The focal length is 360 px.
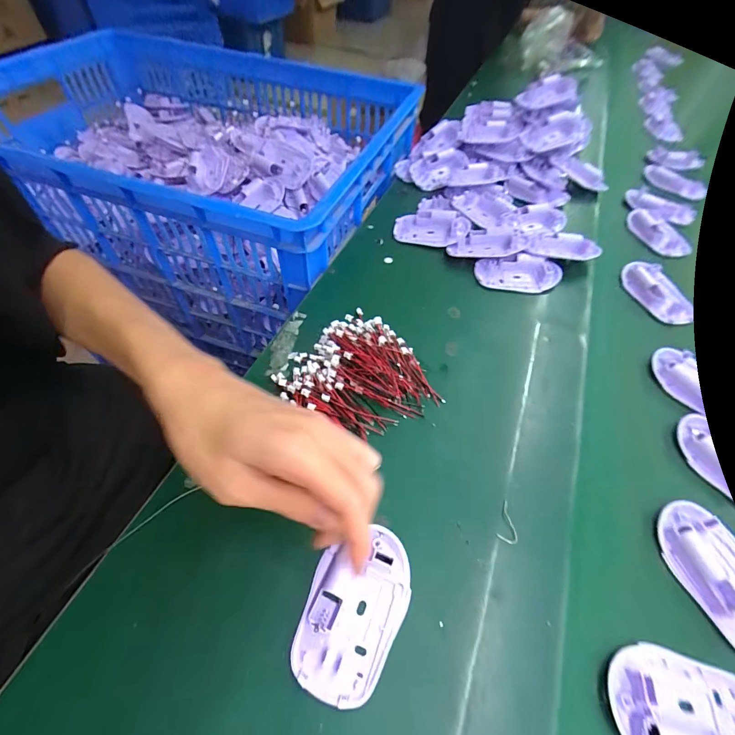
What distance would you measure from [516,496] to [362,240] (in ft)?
1.155

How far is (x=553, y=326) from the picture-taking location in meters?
0.383

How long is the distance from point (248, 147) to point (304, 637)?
1.990 feet

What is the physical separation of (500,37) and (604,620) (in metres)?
1.286

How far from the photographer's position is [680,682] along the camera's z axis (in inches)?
8.86

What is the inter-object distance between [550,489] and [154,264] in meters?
0.561

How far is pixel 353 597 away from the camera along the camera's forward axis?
24.1 cm

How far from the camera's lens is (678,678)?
8.90 inches

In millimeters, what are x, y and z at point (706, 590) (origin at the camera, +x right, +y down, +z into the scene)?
(234, 154, 249)

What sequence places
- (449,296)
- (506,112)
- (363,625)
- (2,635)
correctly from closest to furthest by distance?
(363,625) < (2,635) < (449,296) < (506,112)

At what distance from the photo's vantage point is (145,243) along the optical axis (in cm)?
48.7

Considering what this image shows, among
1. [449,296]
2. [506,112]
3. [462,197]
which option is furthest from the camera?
[506,112]

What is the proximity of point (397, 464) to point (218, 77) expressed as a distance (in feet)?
2.975

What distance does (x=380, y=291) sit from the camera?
0.464 m

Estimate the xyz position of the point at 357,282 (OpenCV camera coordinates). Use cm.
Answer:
(-1.2, -10.8, 45.9)

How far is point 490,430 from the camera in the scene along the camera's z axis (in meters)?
0.319

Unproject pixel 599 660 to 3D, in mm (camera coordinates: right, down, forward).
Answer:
(147, 185, 228)

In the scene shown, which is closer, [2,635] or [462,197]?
[2,635]

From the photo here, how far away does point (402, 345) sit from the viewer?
36.5 cm

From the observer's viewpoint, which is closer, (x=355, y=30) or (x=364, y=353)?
(x=364, y=353)

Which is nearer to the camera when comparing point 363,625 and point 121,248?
point 363,625

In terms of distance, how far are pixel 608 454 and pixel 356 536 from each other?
0.239 m

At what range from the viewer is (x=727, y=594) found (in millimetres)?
242
